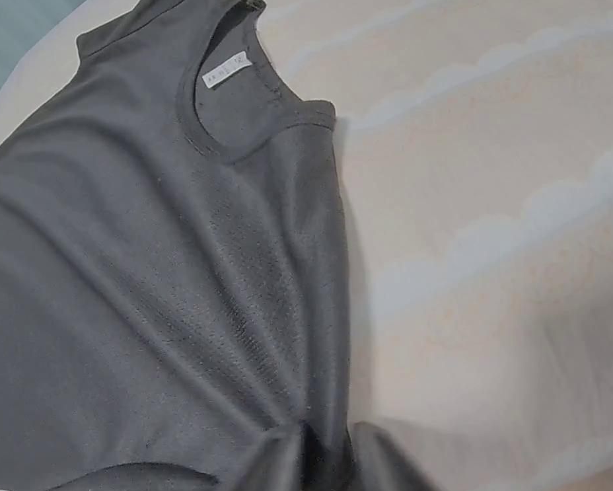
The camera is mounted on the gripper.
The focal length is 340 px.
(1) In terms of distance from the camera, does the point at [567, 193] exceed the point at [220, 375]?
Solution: No
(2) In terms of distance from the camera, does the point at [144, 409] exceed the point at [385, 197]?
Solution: Yes
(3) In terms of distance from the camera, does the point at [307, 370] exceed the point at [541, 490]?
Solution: Yes
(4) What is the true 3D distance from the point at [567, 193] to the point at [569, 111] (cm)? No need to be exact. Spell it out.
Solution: Four centimetres
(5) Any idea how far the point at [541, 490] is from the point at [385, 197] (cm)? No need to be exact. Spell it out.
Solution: Eleven centimetres
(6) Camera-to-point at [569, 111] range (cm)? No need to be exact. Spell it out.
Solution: Eleven centimetres
